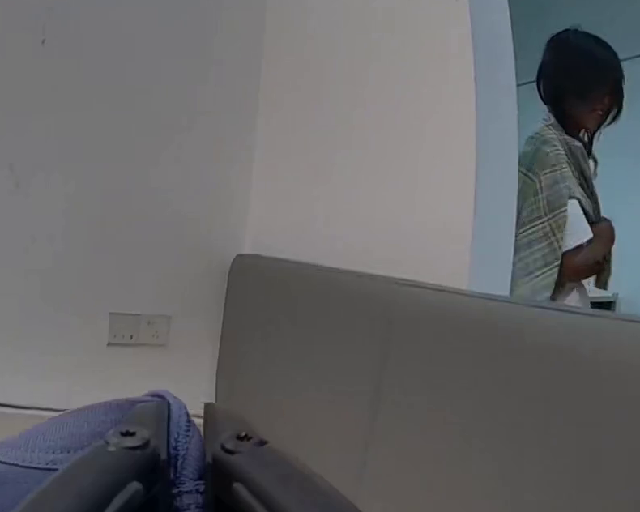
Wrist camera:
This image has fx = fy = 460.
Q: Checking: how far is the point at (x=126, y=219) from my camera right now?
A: 116.3 cm
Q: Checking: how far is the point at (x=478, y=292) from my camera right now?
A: 63.1 cm
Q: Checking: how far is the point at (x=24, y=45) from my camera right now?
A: 97.6 cm
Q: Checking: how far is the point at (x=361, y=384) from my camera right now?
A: 71.7 cm
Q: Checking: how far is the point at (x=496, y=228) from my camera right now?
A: 68.8 cm
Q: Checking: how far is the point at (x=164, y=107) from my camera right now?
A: 119.6 cm
